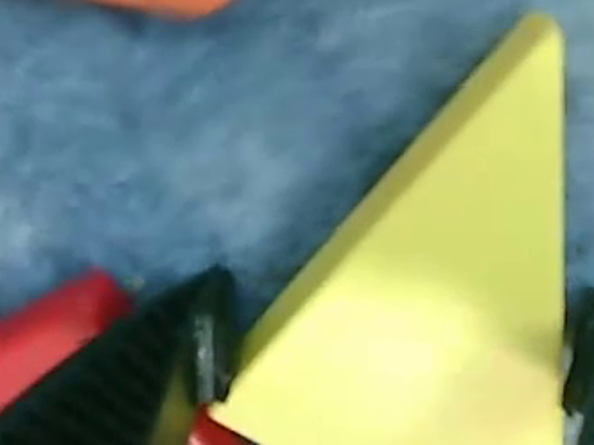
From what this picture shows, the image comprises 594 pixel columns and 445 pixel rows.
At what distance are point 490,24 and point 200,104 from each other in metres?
0.038

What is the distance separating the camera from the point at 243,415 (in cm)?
11.5

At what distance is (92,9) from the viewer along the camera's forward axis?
9.8cm

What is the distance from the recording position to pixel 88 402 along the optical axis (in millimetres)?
93

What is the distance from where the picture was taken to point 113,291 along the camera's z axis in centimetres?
11.6

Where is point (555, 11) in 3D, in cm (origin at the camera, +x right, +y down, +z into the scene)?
(3.2, -2.6, 9.8)

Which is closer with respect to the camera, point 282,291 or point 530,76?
point 530,76

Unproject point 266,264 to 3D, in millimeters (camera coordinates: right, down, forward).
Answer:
(-4, 6, 116)

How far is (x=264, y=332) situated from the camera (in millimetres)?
114

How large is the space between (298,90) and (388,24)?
0.014m

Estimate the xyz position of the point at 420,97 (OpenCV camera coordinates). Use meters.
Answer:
(0.016, -0.016, 0.103)

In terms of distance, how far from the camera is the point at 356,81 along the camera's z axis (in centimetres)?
10.2

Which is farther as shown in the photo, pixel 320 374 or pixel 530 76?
pixel 320 374

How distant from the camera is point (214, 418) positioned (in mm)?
122

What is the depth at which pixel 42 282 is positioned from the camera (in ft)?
0.388

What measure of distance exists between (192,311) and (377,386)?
0.092 ft

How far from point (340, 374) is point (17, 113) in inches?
2.19

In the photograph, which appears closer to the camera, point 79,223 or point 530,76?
point 530,76

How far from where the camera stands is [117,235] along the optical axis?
0.114 metres

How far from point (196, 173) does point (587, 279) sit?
0.185ft

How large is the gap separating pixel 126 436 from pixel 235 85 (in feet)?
0.144
